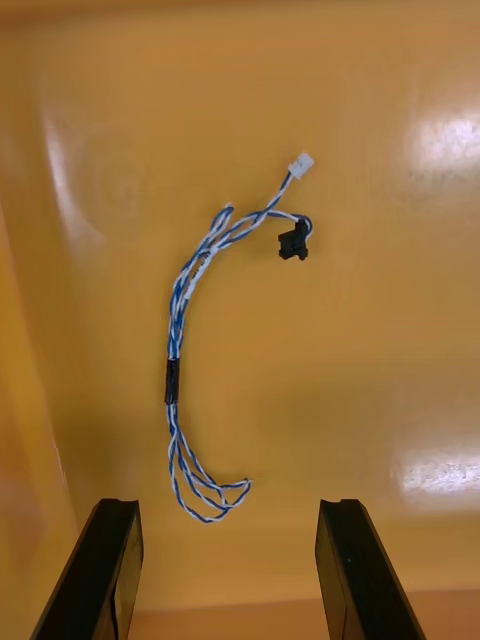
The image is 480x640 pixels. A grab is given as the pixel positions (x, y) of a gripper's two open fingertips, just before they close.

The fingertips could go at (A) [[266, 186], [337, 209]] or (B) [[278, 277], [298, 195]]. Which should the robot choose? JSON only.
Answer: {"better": "B", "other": "slips"}

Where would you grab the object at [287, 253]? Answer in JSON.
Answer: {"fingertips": [[269, 281], [313, 191]]}

